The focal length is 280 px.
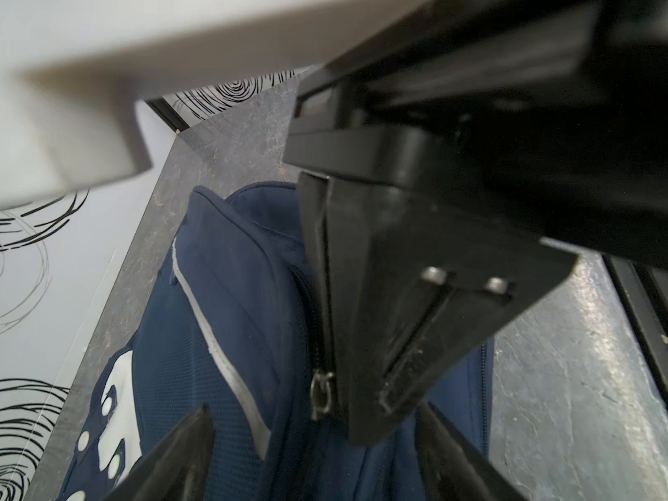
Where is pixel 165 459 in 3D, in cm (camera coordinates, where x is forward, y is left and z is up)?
(6.4, 4.1, -4.7)

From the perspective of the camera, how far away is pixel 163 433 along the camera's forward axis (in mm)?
161

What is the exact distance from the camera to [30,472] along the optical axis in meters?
0.404

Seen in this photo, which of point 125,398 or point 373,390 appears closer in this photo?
point 373,390

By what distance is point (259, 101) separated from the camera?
1.983ft

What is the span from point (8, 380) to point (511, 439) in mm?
674

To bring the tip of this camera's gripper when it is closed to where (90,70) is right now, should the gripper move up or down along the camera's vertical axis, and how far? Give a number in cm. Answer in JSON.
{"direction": "up", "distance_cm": 7.3}

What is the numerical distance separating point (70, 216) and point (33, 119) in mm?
675

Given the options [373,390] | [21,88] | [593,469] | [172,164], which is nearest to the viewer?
[21,88]

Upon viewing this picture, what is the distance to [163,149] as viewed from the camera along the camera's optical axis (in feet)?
2.320

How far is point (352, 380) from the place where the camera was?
7.6cm

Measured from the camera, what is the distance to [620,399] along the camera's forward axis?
19.9cm

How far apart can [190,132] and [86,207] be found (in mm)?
284

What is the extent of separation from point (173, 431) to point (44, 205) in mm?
644

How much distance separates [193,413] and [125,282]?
0.553 meters

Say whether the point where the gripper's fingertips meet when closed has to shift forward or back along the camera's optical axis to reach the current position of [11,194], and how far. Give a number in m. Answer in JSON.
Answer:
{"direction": "back", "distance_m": 0.061}

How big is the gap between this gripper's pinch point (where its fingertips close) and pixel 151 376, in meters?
0.166

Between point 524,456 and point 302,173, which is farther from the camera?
point 524,456

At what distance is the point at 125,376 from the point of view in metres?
0.221

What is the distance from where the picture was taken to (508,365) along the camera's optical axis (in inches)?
9.01

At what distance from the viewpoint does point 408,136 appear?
0.046 meters

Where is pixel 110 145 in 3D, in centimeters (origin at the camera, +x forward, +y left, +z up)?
(4.0, 3.3, 1.5)

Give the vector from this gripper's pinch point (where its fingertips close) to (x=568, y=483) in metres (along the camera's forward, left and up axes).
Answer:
(0.097, -0.159, -0.089)

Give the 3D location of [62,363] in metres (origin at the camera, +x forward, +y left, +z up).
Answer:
(0.463, 0.486, -0.188)

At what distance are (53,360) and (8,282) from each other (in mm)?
143

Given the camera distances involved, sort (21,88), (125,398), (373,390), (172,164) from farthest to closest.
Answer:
(172,164) → (125,398) → (373,390) → (21,88)
